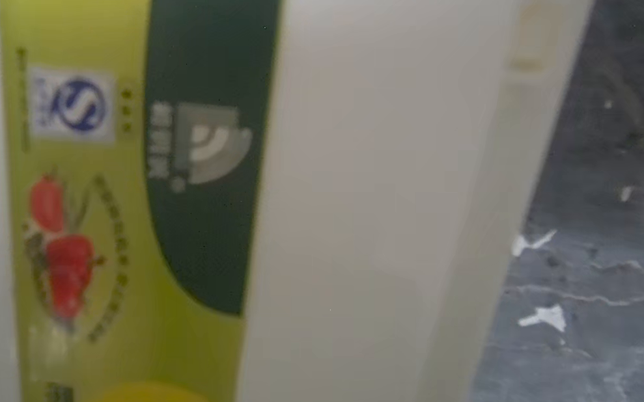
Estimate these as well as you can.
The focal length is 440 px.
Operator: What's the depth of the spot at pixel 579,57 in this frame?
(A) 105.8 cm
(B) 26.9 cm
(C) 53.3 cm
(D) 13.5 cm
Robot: D
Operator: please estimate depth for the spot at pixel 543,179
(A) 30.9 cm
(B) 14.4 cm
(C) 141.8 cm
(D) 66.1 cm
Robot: B
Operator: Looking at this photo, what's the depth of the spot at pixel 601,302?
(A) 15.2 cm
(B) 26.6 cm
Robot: A
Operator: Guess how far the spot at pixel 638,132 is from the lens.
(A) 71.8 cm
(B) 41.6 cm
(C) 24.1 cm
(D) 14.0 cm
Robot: D
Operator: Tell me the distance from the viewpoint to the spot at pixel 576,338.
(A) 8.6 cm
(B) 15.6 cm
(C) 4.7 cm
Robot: B
